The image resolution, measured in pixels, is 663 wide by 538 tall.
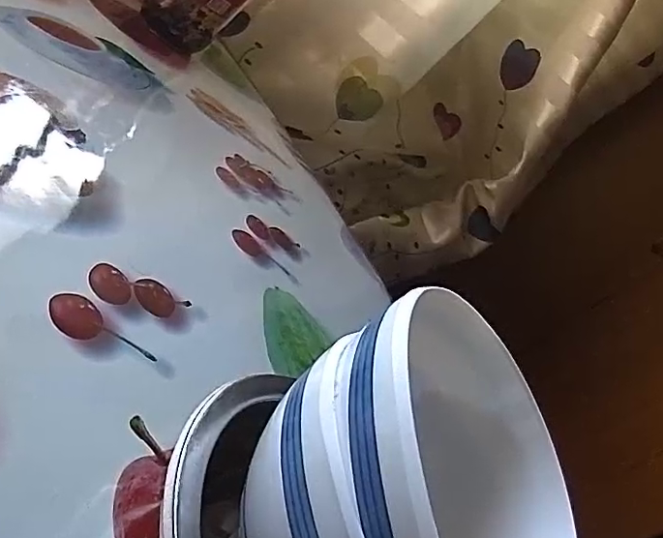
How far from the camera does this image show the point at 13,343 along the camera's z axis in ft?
0.48

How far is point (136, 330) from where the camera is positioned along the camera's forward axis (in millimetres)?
196

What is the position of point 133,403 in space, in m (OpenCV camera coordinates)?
(-0.061, 0.041, 0.172)

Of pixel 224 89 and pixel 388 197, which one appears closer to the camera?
pixel 224 89

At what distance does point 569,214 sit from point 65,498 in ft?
3.53

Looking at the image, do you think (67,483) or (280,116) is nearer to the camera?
(67,483)

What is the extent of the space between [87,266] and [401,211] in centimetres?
56.8

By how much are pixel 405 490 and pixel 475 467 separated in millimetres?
88

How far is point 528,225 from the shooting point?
1.09m

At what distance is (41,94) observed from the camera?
0.24 meters

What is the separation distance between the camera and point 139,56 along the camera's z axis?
0.37 meters

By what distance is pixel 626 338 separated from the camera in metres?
0.96

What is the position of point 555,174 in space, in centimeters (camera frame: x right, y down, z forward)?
(43.2, -19.6, 108.3)

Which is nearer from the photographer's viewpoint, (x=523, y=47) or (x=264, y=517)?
(x=264, y=517)

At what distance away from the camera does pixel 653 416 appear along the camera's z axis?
90.7 centimetres

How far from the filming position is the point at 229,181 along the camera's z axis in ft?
1.13

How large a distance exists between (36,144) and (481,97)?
621 millimetres

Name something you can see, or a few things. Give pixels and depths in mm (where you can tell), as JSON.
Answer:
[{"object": "striped bowls", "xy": [424, 498]}, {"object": "steel bowl", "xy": [192, 498], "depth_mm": 115}]
